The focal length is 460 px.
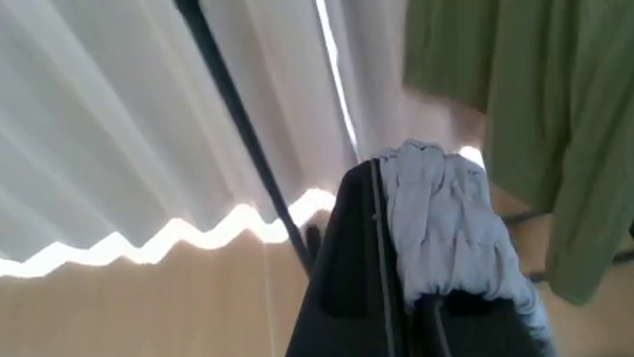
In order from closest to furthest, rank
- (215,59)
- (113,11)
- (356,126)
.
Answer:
(215,59), (113,11), (356,126)

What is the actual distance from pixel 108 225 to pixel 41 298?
0.301 meters

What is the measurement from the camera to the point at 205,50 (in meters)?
0.567

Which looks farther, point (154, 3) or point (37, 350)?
point (37, 350)

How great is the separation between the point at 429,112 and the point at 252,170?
410 mm

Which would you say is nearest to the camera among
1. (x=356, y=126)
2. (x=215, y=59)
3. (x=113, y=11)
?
(x=215, y=59)

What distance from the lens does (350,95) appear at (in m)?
0.928

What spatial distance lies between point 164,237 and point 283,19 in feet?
2.237

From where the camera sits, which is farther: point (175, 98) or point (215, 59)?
point (175, 98)

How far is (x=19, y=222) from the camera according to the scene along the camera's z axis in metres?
1.116

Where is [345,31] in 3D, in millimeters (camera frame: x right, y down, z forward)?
(51, -259, 823)

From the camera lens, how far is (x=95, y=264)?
1.262 m

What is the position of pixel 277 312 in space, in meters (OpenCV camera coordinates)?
(-0.090, 0.309, 1.066)

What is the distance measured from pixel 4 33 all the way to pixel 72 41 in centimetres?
9.4

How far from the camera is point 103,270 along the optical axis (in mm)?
1248

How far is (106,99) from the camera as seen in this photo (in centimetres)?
87.6

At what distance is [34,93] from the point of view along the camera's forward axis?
0.856 metres

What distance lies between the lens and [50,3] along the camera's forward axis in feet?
2.410

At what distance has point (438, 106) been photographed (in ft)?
3.218

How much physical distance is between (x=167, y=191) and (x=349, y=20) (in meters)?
0.562

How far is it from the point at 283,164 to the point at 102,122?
1.194ft

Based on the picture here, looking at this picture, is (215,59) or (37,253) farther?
(37,253)

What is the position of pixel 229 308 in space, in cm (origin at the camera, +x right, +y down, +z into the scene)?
(-20.5, 30.6, 109.9)
